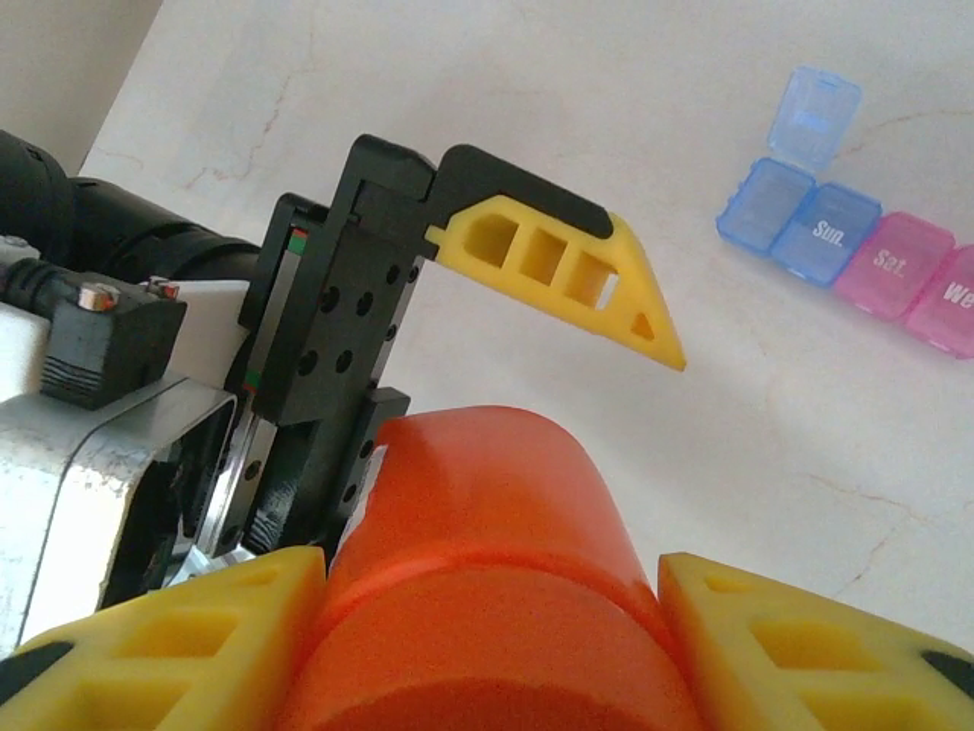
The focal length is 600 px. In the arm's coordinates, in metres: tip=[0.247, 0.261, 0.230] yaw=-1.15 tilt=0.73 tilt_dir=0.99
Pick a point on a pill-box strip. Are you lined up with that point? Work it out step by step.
Pill-box strip: pixel (853, 244)
Where the gripper would land if lowered vertically: (492, 579)
Offset right in the image: about 0.074 m
Offset up in the image: about 0.103 m
Image right, in the arm's axes = (cos(yaw), sin(yaw)) = (cos(-1.15), sin(-1.15)) = (0.408, -0.913)
Image up, in the arm's axes = (-sin(yaw), cos(yaw)) = (0.913, 0.408)
Move = offset right * image right + offset up * image up = 0.074 * (0.408, -0.913) + 0.103 * (0.913, 0.408) = (0.124, -0.026) m
Target = tip + move = (0.247, 0.261) + (0.124, -0.026) = (0.371, 0.235) m
Distance to move = sqrt(0.124^2 + (-0.026)^2) = 0.127 m
Lined up (within 0.02 m)? 0.127 >= 0.02, so no
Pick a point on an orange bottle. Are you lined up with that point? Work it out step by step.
Orange bottle: pixel (487, 564)
Where the gripper would land if lowered vertically: (492, 579)
Offset right in the image: about 0.010 m
Offset up in the image: about 0.007 m
Image right, in the arm's axes = (cos(yaw), sin(yaw)) = (cos(-1.15), sin(-1.15)) = (0.408, -0.913)
Image up, in the arm's axes = (-sin(yaw), cos(yaw)) = (0.913, 0.408)
Move = offset right * image right + offset up * image up = 0.010 * (0.408, -0.913) + 0.007 * (0.913, 0.408) = (0.010, -0.006) m
Target = tip + move = (0.247, 0.261) + (0.010, -0.006) = (0.257, 0.255) m
Distance to move = sqrt(0.010^2 + (-0.006)^2) = 0.012 m
Lined up (within 0.02 m)? 0.012 < 0.02, so yes
